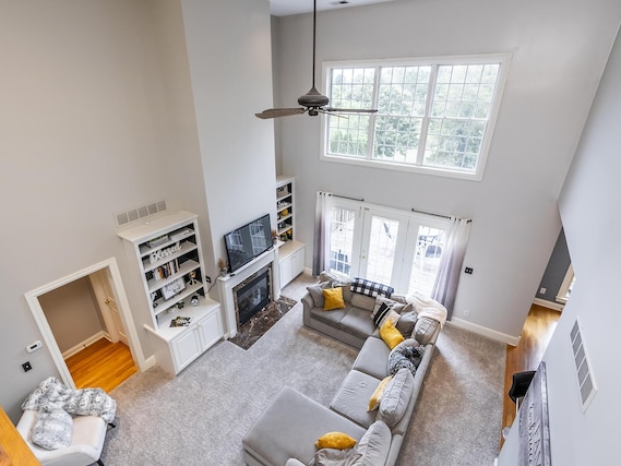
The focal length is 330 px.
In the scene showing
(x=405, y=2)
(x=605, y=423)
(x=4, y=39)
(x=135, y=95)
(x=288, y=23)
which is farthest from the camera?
(x=288, y=23)

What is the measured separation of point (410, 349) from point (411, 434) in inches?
43.6

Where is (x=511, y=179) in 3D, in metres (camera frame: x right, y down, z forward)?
(3.17, -0.85, 5.28)

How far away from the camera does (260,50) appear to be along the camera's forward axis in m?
5.29

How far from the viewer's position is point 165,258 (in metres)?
5.07

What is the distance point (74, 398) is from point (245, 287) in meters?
2.95

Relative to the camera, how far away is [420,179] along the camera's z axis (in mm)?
6039

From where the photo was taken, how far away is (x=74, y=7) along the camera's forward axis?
12.0 ft

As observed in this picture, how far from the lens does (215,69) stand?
15.3 ft

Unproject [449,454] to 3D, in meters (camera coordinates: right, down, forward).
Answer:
(1.80, 2.88, 4.32)

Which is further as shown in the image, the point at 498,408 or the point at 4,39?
the point at 498,408

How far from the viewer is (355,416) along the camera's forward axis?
4271 mm

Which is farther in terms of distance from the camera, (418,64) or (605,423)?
(418,64)

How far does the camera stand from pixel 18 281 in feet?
12.5

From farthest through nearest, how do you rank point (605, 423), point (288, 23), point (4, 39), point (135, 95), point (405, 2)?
point (288, 23) > point (405, 2) > point (135, 95) > point (4, 39) > point (605, 423)

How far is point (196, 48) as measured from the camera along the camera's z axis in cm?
434

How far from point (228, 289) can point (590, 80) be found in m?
6.09

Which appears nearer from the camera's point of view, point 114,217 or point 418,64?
point 114,217

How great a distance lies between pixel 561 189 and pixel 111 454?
721 cm

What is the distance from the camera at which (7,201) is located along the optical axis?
357 cm

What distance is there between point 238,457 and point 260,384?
113 cm

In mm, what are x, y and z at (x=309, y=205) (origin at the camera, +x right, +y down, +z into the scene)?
(-35, -627, 7541)

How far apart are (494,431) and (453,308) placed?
230 cm
